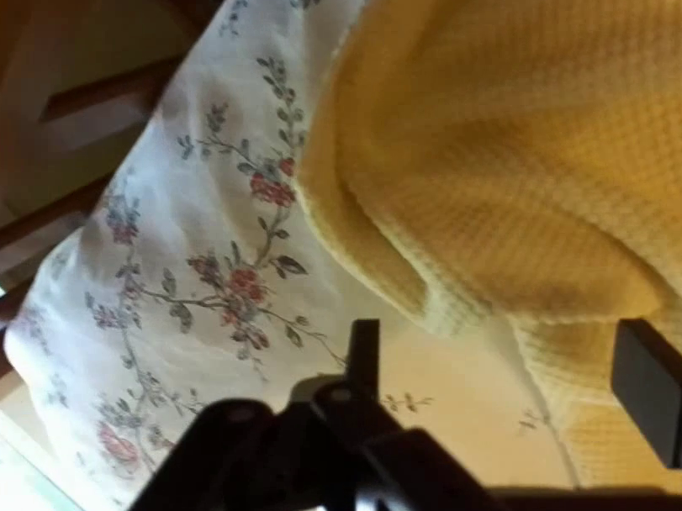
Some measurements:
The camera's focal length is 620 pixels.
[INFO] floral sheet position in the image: (x=216, y=265)
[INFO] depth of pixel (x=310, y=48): 247 millimeters
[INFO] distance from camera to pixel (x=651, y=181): 190 millimeters
